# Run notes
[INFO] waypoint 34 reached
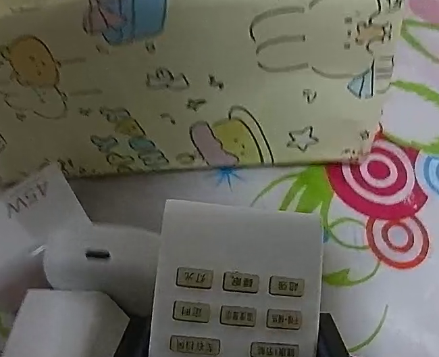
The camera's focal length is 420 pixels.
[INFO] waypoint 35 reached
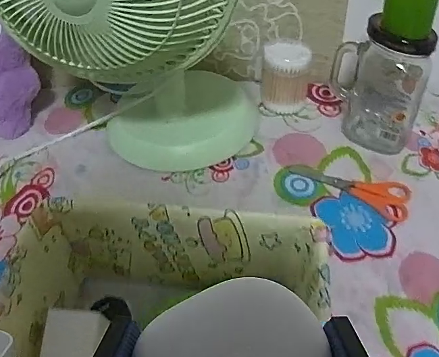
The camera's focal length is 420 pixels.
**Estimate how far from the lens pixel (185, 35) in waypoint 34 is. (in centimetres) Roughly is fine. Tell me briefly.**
Looks like 14 cm.

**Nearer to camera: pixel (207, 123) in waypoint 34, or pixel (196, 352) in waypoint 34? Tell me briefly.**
Pixel (196, 352) in waypoint 34 is in front.

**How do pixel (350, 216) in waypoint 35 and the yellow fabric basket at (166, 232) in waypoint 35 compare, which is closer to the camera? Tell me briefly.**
Looks like the yellow fabric basket at (166, 232) in waypoint 35.

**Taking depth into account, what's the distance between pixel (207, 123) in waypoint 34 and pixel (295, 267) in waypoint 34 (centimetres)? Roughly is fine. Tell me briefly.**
Just about 9 cm.

